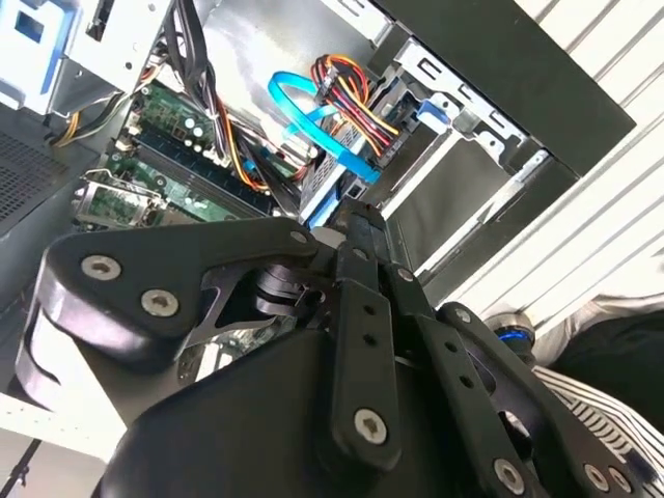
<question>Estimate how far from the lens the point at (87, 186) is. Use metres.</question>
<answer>Somewhere near 0.366 metres.</answer>
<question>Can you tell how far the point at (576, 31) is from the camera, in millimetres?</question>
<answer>Maybe 341 millimetres.</answer>
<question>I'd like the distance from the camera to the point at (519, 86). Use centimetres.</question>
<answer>Estimated at 19.5 centimetres.</answer>
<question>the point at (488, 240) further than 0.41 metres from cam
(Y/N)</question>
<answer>N.</answer>
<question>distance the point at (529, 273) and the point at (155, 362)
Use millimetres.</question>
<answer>Straight line: 486 millimetres.</answer>
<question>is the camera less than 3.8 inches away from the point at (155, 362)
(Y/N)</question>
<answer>Y.</answer>
